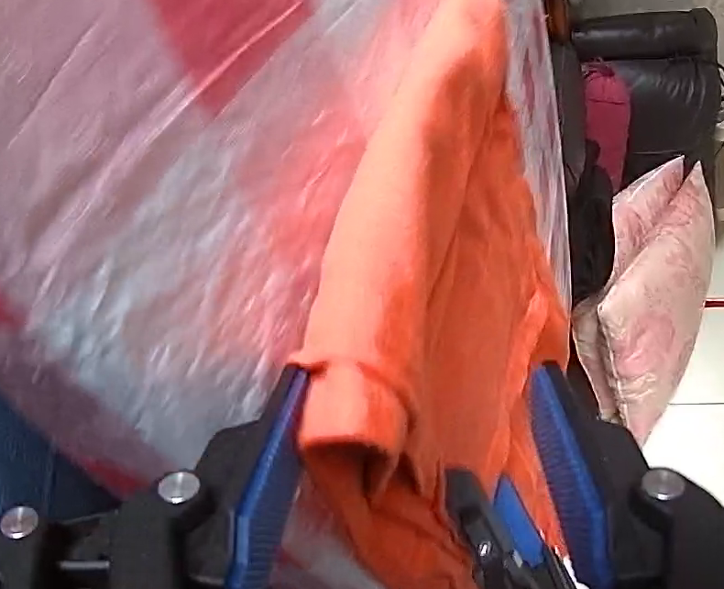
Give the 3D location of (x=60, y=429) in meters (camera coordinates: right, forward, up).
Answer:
(-0.063, 0.104, -0.029)

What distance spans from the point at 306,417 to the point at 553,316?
0.982ft

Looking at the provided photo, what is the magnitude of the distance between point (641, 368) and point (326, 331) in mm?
1213

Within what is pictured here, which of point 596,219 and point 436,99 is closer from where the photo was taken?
point 436,99

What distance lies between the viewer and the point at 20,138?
0.229 feet

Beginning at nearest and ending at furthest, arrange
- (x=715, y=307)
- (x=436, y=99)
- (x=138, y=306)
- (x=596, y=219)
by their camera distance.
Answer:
(x=138, y=306), (x=436, y=99), (x=596, y=219), (x=715, y=307)

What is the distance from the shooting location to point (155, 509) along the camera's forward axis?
0.246ft

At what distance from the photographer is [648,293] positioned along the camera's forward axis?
1.083 m

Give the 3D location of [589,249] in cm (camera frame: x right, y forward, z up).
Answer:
(44.4, 104.3, 8.5)

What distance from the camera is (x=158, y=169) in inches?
3.79

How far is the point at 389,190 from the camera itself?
0.152m

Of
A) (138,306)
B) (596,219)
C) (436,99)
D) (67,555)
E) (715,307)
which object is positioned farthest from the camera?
(715,307)

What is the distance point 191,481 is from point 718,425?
1.557 m

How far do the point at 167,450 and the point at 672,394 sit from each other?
4.741 ft

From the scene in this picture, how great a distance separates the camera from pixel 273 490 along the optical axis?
0.303ft

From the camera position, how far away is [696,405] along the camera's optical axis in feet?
4.360

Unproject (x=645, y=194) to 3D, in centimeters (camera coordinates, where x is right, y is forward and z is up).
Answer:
(67.8, 122.2, 23.1)

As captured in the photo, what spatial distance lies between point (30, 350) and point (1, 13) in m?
0.053

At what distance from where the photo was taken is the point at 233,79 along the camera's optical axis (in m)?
0.113

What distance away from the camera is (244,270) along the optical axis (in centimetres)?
12.1

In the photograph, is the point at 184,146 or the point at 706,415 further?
the point at 706,415

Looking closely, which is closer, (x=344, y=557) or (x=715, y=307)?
(x=344, y=557)

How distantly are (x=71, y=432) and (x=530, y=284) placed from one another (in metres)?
0.279
